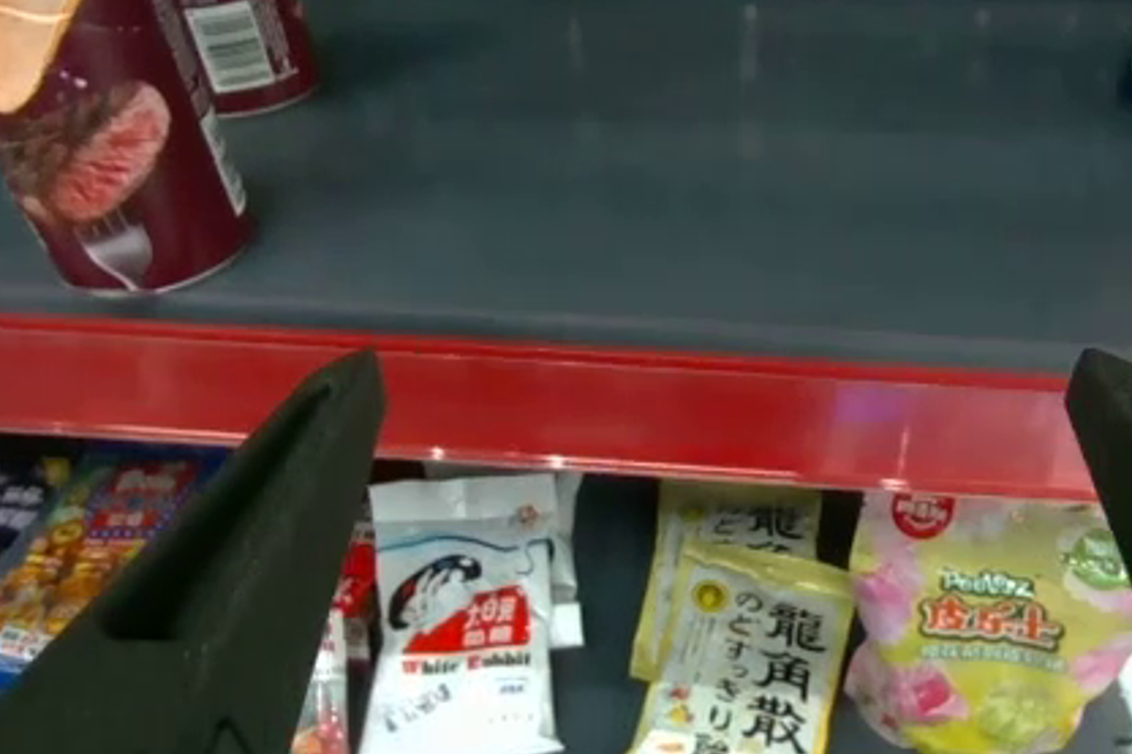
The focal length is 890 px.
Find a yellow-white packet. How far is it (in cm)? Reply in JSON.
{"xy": [744, 692], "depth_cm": 63.4}
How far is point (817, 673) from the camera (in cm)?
65.2
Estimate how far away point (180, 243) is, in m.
0.28
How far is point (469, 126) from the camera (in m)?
0.37
